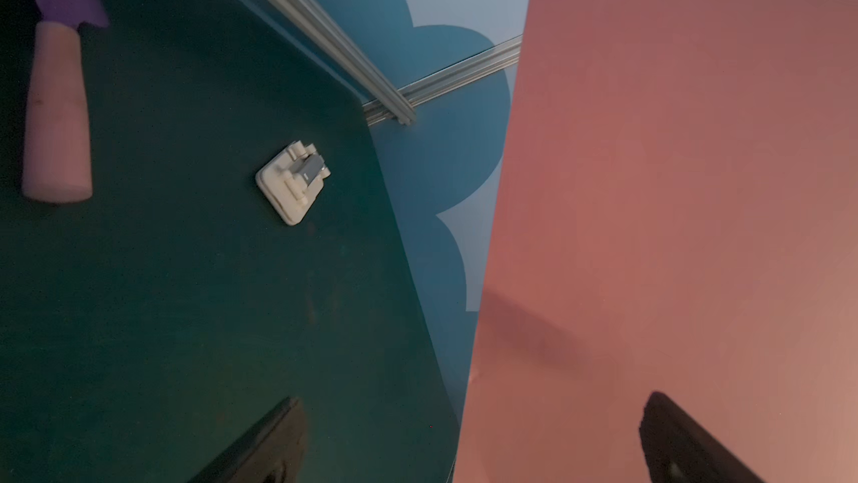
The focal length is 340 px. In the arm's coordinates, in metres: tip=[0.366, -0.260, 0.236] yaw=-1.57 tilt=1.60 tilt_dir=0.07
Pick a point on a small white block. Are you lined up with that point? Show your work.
Small white block: at (293, 183)
Spot straight below the gripper: below the picture
Gap right in the picture ≈ -0.045 m
Gap up in the picture ≈ 0.289 m
Picture right, in the arm's axes = (cos(yaw), sin(yaw)) = (cos(-1.57), sin(-1.57)) = (0.001, -1.000)
Picture up, in the arm's axes = (-sin(yaw), cos(yaw)) = (1.000, 0.001)
Move = gap right × picture right + gap up × picture up = -0.045 × (0.001, -1.000) + 0.289 × (1.000, 0.001) = (0.289, 0.045) m
Target = tip + move = (0.366, -0.260) + (0.289, 0.045) = (0.655, -0.215) m
Distance to move = √(0.289² + 0.045²) = 0.292 m
Lined up (within 0.02 m)? 0.292 ≥ 0.02, so no
